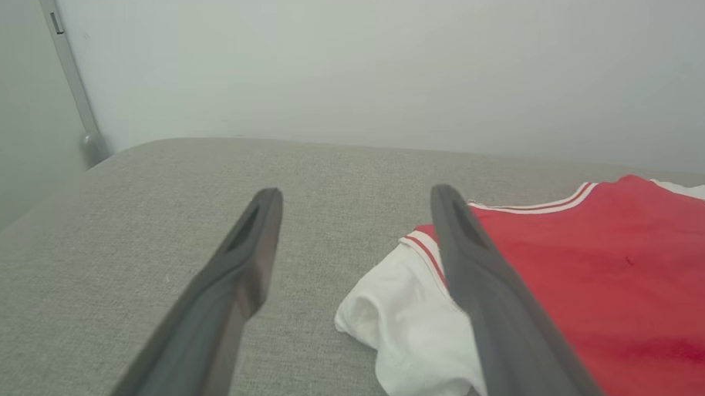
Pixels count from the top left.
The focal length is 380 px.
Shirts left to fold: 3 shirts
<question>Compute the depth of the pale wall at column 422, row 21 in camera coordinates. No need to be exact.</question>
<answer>0.56 metres</answer>
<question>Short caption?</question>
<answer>Gripper above a red and white garment</answer>
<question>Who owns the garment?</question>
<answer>Can't tell from the photo.</answer>
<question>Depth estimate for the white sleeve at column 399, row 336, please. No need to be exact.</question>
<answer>0.21 metres</answer>
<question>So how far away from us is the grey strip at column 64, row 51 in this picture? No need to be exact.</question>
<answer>0.66 metres</answer>
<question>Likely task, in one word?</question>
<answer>Folding</answer>
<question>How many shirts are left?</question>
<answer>3 shirts</answer>
